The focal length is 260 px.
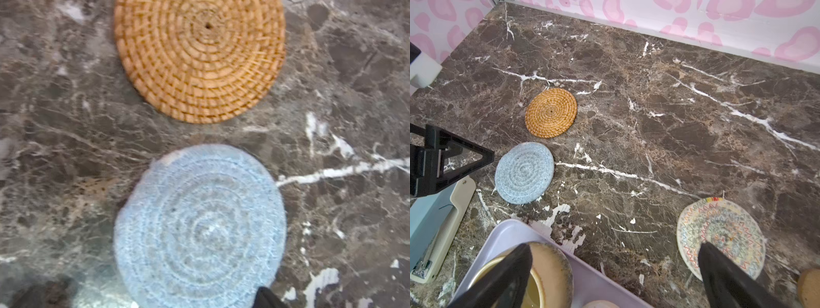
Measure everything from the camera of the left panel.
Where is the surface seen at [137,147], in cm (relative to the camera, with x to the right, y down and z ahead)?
(-4.1, -0.4, 14.8)

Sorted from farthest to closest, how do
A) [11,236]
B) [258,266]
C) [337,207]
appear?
[337,207], [258,266], [11,236]

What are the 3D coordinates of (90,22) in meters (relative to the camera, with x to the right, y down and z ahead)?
(-0.064, -0.069, 0.135)

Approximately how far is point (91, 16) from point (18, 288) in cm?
14.8

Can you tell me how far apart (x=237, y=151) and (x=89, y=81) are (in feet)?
0.315

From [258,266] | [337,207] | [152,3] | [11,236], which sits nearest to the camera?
[11,236]

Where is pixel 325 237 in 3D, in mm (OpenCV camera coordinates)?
(79, 54, 202)

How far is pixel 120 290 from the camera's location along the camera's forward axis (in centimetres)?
14.8

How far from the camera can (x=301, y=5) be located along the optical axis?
18.6 centimetres

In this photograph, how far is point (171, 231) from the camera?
15.3 cm

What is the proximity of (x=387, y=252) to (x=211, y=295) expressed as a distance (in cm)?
13.9

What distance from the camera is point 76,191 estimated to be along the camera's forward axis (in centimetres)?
13.5

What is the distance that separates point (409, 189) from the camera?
227 millimetres

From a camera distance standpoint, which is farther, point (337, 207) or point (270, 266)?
point (337, 207)

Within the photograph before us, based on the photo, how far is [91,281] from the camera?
0.141 m

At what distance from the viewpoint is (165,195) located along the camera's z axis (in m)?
0.150

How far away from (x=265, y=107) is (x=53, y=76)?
0.131 m

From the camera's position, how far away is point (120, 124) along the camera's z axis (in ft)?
0.472

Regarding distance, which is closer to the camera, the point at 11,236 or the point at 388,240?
the point at 11,236

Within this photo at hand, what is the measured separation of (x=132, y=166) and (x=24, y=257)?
0.077 m

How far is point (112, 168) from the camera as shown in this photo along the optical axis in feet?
0.470

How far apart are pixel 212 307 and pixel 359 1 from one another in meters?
0.212

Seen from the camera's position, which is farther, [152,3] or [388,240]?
[388,240]
